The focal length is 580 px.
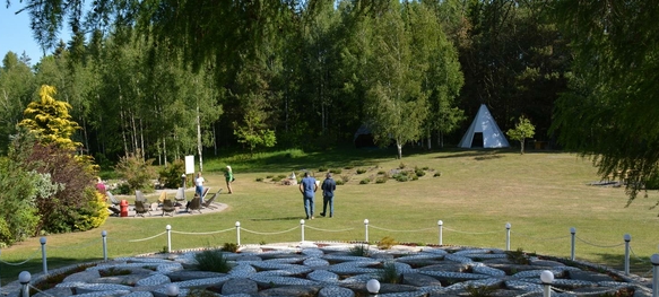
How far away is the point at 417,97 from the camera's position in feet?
152

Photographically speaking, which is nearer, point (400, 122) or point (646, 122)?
point (646, 122)

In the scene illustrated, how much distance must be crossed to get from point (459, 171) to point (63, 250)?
28.1 m

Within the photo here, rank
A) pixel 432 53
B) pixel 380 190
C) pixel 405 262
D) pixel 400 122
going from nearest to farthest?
pixel 432 53, pixel 405 262, pixel 380 190, pixel 400 122

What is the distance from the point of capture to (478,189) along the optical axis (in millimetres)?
30869

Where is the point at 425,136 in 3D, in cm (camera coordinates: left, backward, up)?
(-815, -4952, 105)

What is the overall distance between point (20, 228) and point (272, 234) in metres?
6.93

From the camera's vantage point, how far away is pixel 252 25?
20.6ft

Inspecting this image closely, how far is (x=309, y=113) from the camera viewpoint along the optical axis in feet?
199

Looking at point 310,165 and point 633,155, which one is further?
point 310,165

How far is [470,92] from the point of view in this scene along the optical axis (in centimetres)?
5236

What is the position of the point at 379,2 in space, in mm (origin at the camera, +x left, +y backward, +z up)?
(-576, -6768, 1689)

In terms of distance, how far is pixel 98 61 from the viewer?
499 centimetres

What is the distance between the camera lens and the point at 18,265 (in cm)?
1219

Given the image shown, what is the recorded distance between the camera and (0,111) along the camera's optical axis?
2189 inches

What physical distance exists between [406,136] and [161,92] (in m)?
39.2

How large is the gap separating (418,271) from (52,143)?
14.4 meters

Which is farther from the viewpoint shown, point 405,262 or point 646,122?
point 405,262

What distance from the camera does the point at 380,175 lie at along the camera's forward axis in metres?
37.6

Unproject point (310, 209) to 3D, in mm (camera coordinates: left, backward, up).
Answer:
(652, -19688, -2070)

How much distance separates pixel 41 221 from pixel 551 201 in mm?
19903

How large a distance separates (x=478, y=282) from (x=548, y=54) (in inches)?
1569

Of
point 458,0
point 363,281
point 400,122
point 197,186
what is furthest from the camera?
point 400,122
